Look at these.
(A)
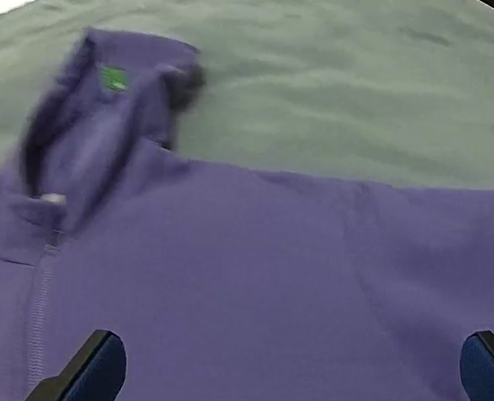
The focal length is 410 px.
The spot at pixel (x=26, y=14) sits 82.9 centimetres from the camera.
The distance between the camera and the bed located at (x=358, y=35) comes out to 49.2 centimetres.
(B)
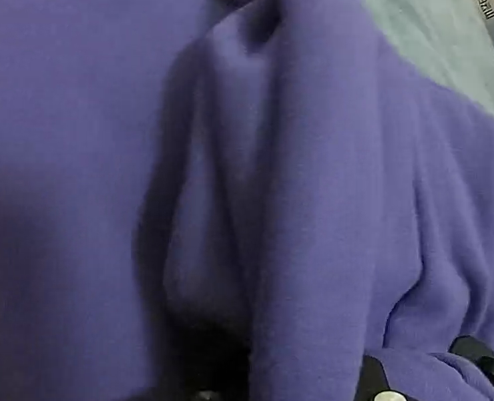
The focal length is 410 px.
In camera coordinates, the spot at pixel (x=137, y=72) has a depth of 11.3 centimetres.
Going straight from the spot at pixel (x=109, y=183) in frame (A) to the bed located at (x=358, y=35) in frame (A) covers 36.6 centimetres.
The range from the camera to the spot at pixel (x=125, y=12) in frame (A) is 65.5 centimetres.
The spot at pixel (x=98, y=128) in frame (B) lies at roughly 10.1 centimetres from the camera.
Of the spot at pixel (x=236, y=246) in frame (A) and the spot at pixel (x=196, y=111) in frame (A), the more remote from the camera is the spot at pixel (x=196, y=111) in frame (A).
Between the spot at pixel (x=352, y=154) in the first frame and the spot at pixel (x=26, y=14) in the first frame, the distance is 90.5 centimetres.
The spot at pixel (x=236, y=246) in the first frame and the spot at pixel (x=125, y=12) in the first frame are 56.8 centimetres apart.
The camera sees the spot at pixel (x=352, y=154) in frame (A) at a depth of 34.0 centimetres.
